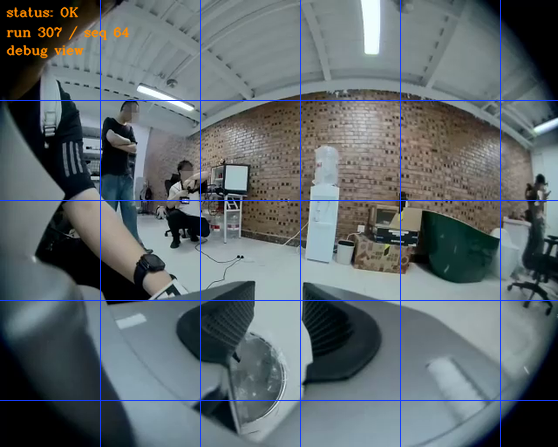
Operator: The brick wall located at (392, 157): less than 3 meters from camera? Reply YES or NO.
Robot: YES
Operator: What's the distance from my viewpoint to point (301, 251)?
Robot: 1.74 meters
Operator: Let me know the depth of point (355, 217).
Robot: 1.58 meters
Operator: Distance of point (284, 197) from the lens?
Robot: 1.96 meters
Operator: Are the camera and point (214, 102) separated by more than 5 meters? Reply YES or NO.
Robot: NO
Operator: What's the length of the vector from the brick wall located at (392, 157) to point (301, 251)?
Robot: 1.76 meters
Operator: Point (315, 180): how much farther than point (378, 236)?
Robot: 0.28 meters
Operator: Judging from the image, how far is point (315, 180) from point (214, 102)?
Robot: 2.83 meters
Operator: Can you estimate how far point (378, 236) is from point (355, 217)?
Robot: 0.47 meters
